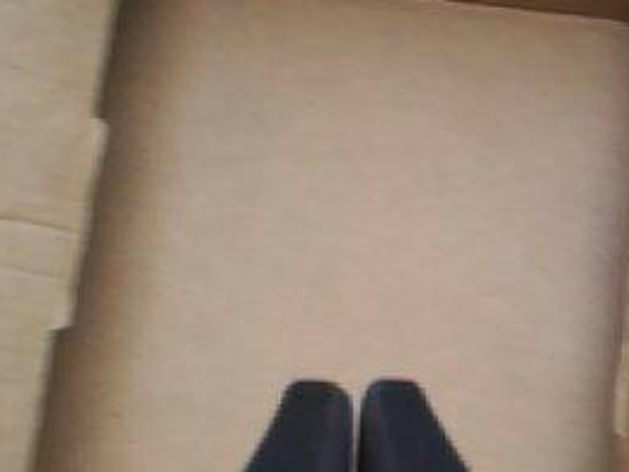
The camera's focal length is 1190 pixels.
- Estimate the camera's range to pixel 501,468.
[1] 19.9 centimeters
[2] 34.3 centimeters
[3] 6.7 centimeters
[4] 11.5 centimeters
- 2
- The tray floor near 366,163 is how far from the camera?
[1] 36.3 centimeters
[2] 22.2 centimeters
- 1
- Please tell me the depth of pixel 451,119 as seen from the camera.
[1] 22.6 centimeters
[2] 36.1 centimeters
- 2
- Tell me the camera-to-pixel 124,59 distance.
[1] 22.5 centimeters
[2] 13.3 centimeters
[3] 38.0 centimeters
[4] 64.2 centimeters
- 3
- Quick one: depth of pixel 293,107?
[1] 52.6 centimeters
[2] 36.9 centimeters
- 2
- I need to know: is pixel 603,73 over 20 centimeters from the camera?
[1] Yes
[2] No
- 1
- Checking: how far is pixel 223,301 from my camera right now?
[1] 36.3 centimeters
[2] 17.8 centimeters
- 1
